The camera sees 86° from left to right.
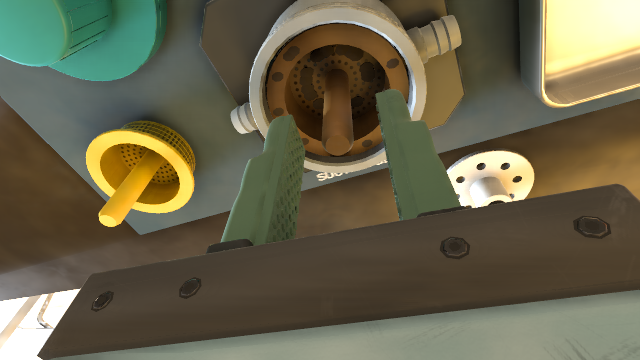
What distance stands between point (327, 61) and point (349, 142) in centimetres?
6.8

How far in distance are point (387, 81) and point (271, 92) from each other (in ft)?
0.196

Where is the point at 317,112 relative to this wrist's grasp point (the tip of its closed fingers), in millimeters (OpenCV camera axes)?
(-9, -15, 50)

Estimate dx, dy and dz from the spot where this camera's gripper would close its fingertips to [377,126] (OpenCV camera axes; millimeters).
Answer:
(22, -3, 28)

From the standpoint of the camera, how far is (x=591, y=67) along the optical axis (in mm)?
199

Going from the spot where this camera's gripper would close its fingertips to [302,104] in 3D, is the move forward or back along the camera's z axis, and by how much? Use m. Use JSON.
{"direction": "forward", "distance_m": 0.047}

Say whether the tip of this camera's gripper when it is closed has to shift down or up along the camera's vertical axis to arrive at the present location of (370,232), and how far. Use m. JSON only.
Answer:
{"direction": "down", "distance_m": 0.035}

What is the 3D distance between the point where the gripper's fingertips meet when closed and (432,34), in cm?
6.5

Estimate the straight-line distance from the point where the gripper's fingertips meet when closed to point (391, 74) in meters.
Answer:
0.037

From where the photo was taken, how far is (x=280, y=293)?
0.199 feet

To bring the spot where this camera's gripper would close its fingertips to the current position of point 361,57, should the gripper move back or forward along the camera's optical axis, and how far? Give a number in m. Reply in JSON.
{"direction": "forward", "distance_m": 0.028}

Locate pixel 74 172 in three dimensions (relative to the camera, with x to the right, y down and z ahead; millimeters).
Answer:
(-200, -6, 279)

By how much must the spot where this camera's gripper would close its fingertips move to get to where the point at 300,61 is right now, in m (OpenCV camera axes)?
(-0.018, -0.038, 0.032)

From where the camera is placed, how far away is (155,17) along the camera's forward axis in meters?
0.181

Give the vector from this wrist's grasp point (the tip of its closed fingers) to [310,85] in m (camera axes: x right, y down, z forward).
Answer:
(-0.013, -0.027, 0.039)

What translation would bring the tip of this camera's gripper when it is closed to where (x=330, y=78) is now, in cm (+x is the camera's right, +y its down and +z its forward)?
(-0.3, -2.7, 2.6)

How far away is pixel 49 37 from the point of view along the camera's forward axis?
0.151 meters

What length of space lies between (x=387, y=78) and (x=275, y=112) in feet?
0.197

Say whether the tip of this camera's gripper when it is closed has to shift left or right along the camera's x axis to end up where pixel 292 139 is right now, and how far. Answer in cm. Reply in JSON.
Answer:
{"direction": "left", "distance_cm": 1.9}

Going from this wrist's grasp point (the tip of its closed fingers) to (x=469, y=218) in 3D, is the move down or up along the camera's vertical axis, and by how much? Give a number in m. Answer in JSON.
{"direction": "down", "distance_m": 0.032}
